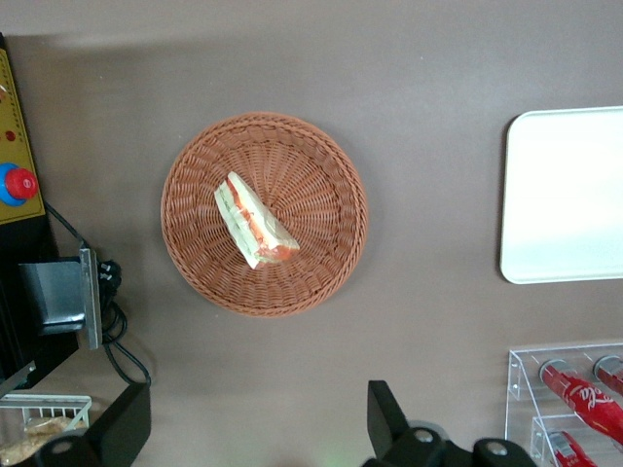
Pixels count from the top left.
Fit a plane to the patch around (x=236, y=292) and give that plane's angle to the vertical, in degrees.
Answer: 36 degrees.
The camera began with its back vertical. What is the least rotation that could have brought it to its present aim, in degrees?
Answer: 78 degrees.
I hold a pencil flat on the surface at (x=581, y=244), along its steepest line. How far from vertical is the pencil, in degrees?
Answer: 90 degrees.
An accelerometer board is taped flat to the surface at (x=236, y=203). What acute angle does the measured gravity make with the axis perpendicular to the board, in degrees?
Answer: 46 degrees.
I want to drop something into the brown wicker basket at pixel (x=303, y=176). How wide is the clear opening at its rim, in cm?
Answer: 27.4 cm.
